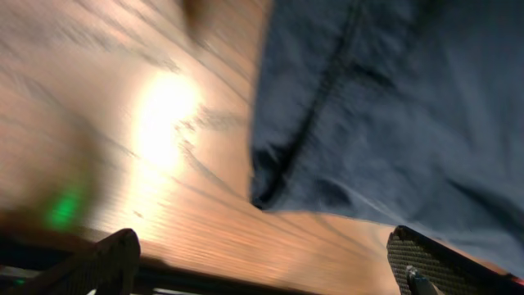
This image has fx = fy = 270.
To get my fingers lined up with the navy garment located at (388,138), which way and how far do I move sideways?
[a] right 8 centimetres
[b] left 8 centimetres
[a] right 8 centimetres
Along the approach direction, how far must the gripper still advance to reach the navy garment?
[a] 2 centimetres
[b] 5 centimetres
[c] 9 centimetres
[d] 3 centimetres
[c] 9 centimetres
